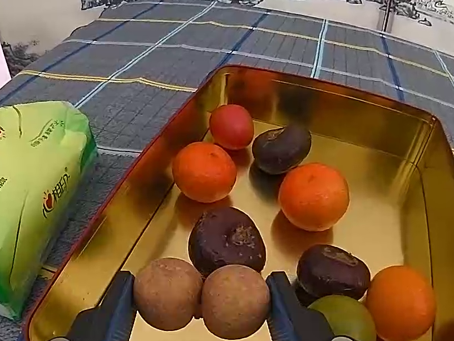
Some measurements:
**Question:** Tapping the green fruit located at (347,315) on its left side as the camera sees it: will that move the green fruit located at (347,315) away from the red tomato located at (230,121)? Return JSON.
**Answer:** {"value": "yes"}

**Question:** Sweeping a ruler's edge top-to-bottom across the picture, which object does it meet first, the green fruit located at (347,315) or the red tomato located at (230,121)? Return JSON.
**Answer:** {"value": "the red tomato"}

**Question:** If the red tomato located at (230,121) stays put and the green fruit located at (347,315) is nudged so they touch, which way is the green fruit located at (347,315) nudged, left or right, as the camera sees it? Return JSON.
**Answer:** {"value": "left"}

